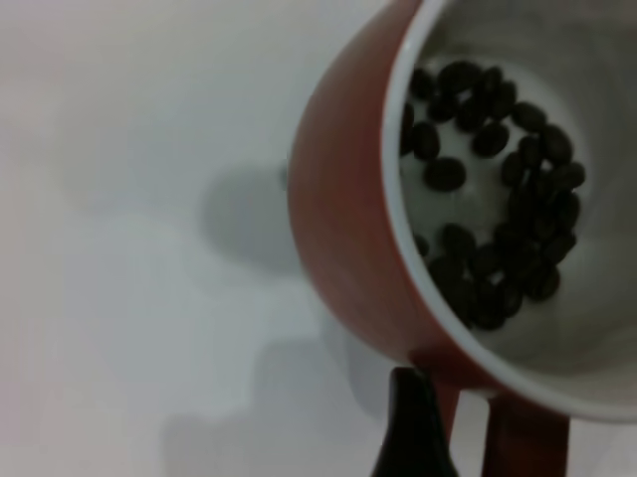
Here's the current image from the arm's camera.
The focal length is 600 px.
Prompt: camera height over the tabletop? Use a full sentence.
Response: The lens's height over the tabletop is 17.3 cm.

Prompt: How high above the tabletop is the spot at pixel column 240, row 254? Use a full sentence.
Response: Measured up from the tabletop, the spot at pixel column 240, row 254 is at 0.0 cm.

